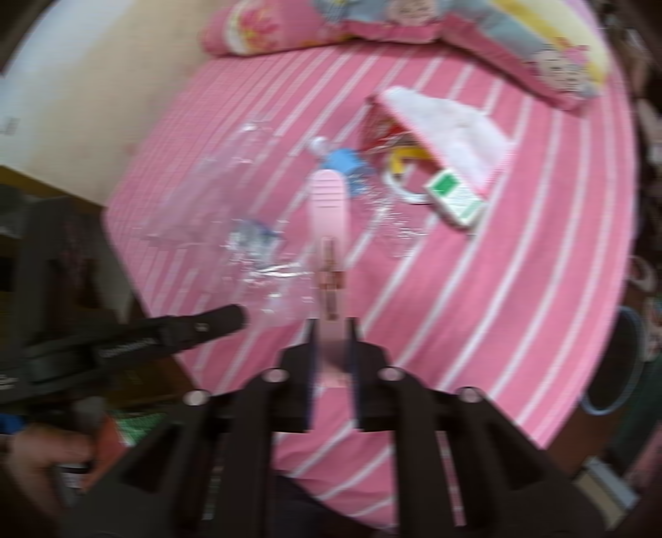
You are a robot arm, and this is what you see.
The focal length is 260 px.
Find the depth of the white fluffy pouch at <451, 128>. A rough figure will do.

Around 26 centimeters.

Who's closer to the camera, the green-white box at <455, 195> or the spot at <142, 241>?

The green-white box at <455, 195>.

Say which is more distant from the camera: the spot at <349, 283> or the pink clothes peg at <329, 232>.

The spot at <349, 283>.

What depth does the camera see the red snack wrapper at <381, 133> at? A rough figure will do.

Around 29 centimeters.

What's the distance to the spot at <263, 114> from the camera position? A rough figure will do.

Around 47 centimeters.

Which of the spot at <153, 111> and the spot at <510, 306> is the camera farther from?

The spot at <153, 111>.

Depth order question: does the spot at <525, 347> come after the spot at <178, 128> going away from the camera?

Nope.

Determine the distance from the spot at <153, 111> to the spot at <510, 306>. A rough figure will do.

Around 155 centimeters.

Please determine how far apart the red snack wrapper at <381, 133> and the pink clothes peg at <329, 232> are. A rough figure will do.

Around 26 centimeters.

